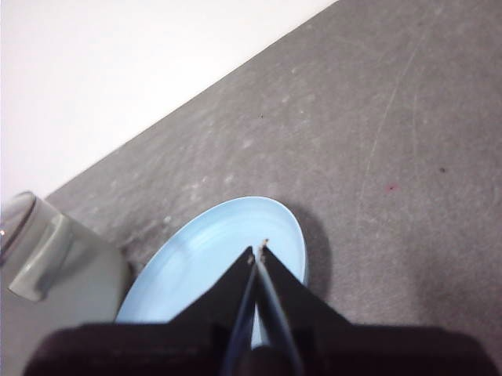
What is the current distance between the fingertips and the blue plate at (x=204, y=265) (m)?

0.225 m

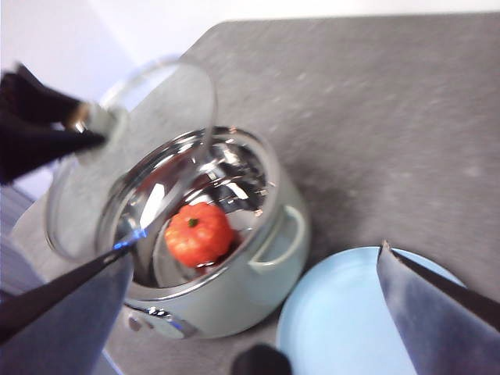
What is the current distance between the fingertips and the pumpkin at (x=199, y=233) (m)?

0.275 m

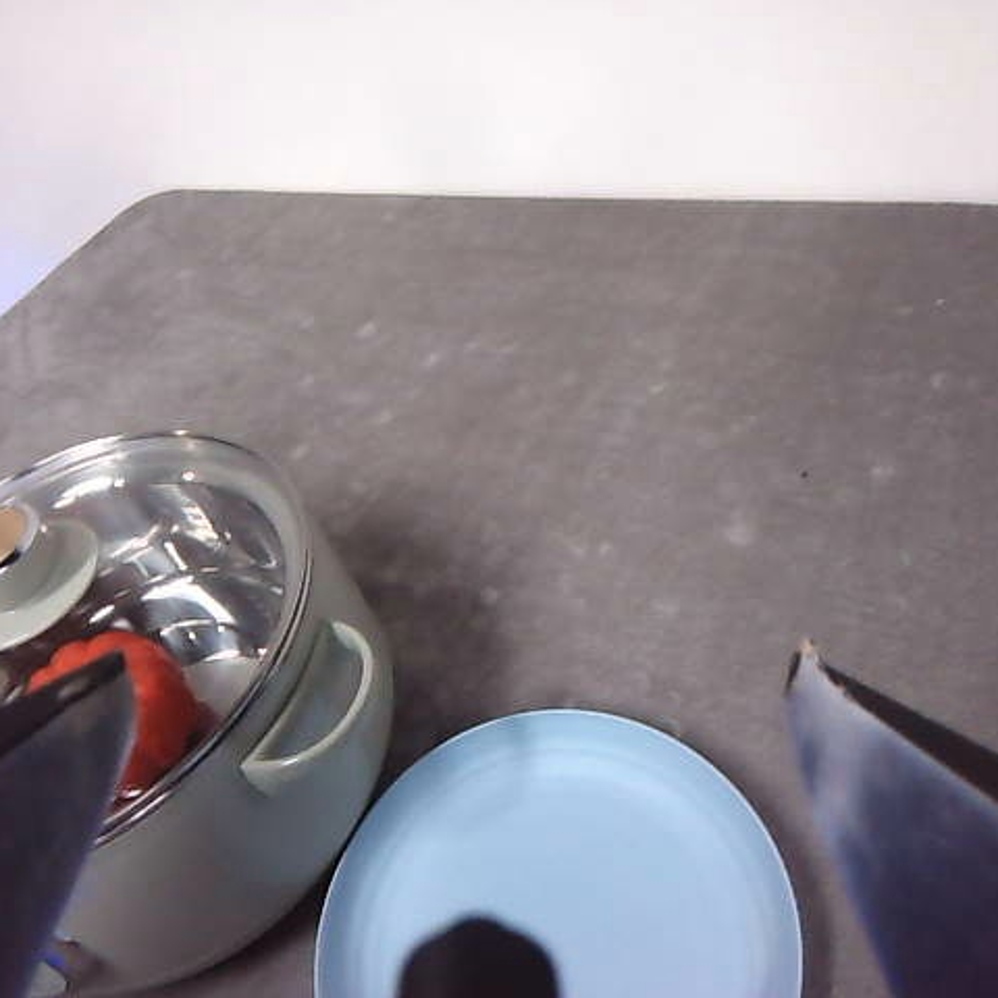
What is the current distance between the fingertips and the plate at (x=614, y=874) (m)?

0.324 m

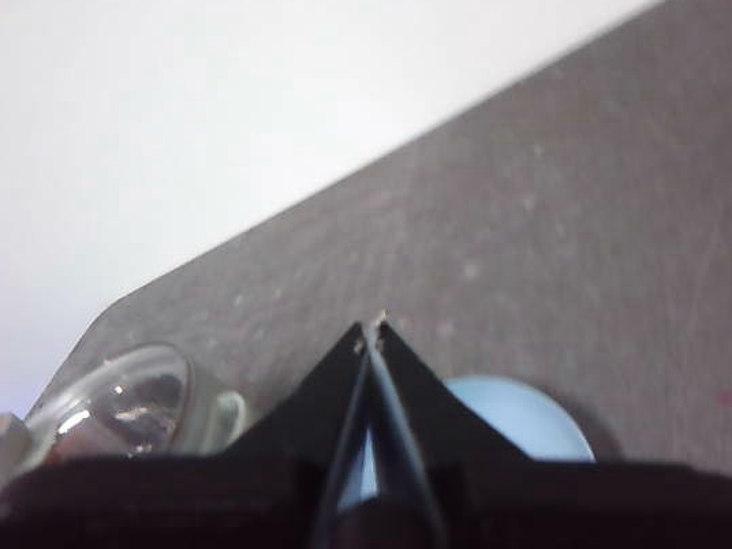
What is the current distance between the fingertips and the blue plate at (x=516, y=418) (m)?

0.285 m

